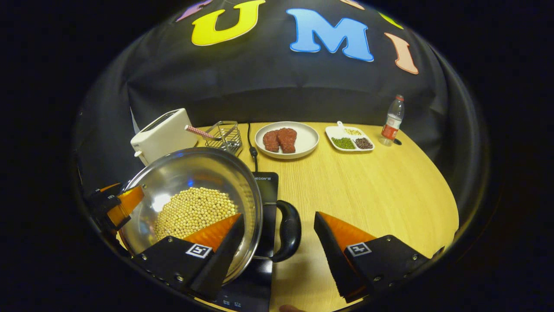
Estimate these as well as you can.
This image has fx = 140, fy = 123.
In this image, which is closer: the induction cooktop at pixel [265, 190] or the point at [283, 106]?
The induction cooktop at pixel [265, 190]
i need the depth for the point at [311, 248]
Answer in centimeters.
About 19.1 cm
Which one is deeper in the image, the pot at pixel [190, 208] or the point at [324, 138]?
The point at [324, 138]
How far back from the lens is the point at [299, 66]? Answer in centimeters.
About 39.5 cm
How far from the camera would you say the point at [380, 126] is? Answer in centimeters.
About 53.9 cm
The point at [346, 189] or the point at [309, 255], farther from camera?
The point at [346, 189]
